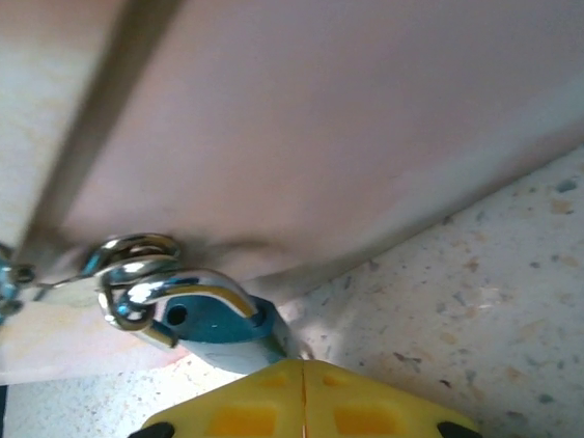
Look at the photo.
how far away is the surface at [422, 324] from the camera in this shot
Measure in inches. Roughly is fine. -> 3
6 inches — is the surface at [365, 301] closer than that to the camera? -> yep
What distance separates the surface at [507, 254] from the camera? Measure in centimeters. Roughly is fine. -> 7
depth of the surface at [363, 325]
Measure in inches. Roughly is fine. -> 4
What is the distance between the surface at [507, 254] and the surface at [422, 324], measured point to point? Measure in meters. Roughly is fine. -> 0.02
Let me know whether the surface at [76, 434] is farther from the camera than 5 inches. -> yep
